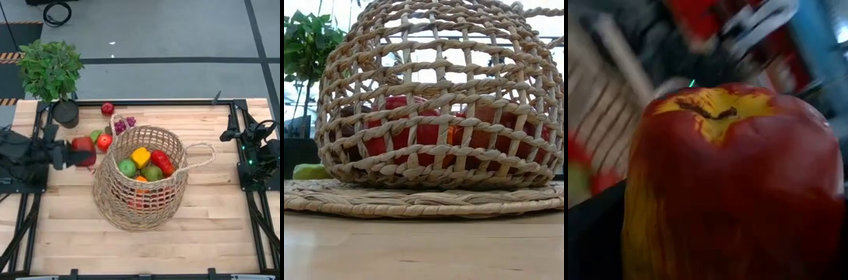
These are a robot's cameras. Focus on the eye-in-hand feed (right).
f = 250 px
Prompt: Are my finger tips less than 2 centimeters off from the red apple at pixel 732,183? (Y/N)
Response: N.

